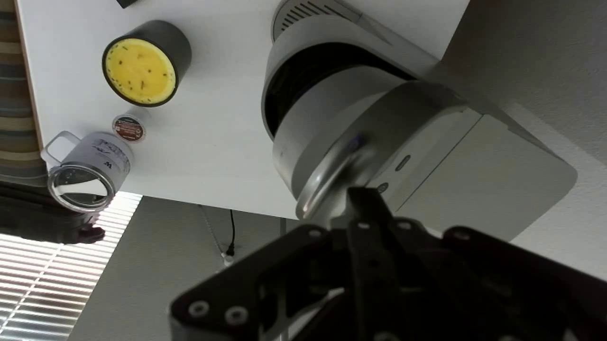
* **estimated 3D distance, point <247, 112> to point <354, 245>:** 49.1 centimeters
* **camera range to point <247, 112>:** 57.4 centimeters
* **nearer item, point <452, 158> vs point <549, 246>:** Point <452, 158>
